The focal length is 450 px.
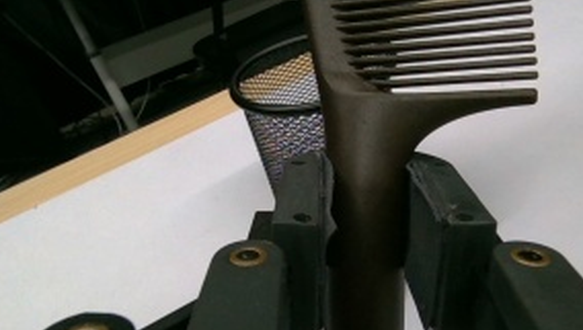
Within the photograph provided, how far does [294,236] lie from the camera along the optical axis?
0.074 metres

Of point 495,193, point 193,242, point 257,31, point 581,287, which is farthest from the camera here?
point 257,31

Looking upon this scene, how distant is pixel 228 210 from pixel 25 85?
4.409 ft

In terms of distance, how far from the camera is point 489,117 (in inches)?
13.00

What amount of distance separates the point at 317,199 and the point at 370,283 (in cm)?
2.4

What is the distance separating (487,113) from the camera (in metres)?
0.334

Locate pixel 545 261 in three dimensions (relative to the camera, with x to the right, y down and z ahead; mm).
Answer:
(40, 15, 66)

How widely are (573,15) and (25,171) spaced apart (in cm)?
180.5

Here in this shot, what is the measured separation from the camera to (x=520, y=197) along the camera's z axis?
0.258 m

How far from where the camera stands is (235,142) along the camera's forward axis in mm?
390

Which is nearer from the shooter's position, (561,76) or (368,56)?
(368,56)

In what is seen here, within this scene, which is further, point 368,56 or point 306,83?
point 306,83

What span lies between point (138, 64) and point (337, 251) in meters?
1.653

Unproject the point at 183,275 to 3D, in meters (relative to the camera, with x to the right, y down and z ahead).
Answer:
(-0.065, 0.068, 0.277)

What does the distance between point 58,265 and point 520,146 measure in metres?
0.327

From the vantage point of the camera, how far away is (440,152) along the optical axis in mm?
311

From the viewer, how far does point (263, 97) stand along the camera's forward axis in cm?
27.4

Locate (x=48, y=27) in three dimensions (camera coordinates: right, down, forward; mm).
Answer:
(-779, -441, 1549)

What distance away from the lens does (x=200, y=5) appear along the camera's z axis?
5.717 ft

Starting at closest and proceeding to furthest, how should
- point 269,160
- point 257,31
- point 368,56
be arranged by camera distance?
point 368,56 < point 269,160 < point 257,31

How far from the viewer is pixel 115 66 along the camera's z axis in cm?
158.9
